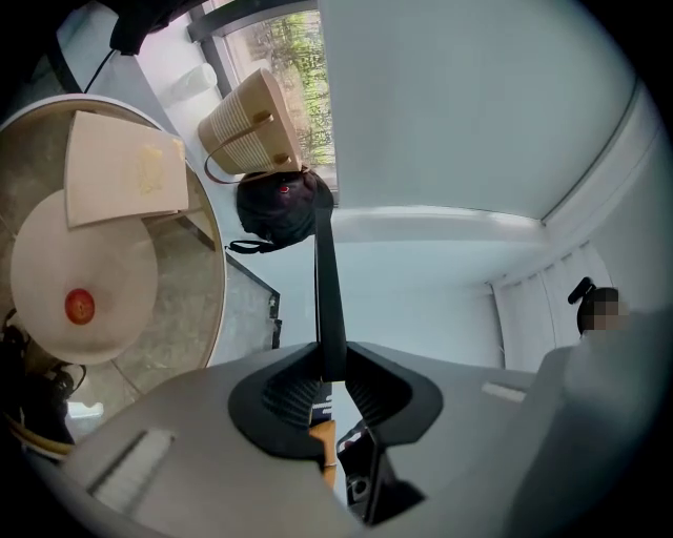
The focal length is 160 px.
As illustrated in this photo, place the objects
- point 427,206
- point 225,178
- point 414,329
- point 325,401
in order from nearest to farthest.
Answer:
point 225,178 → point 427,206 → point 325,401 → point 414,329

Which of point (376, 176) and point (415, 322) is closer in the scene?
point (376, 176)

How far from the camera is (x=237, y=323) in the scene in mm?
1029

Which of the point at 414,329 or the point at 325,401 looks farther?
the point at 414,329

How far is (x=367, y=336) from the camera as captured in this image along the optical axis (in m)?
1.49

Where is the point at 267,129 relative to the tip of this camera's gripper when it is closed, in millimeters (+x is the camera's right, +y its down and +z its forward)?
(-193, -424, 219)

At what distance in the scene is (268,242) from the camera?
26.83 inches

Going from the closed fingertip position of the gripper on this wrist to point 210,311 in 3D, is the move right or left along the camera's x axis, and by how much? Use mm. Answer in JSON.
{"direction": "left", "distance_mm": 365}

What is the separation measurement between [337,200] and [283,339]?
1.50 meters

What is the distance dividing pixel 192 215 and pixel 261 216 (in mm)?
203

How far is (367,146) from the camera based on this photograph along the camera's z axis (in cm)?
50.3

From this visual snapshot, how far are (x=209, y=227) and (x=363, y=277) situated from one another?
1036 mm

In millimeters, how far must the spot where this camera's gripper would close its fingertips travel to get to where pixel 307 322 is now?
1622

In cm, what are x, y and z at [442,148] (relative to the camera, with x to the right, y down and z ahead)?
(42.2, -47.4, 47.6)

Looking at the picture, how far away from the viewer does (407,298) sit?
61.33 inches

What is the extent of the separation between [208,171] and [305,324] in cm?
153.3

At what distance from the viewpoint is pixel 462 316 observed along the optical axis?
1.44 meters

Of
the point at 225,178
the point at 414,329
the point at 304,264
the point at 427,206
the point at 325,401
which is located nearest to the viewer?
the point at 225,178

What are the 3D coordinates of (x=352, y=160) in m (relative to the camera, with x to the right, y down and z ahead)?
(0.065, -0.424, 0.558)

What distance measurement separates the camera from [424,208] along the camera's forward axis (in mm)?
799

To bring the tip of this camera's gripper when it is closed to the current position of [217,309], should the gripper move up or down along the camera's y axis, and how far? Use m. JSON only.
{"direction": "down", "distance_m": 0.067}

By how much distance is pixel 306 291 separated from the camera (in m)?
1.63

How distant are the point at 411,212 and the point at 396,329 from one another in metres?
1.17

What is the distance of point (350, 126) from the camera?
0.43m

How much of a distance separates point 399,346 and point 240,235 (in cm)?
161.0

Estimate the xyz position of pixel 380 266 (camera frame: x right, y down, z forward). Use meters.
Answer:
(0.284, -0.005, 1.009)

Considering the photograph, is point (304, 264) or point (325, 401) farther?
point (325, 401)
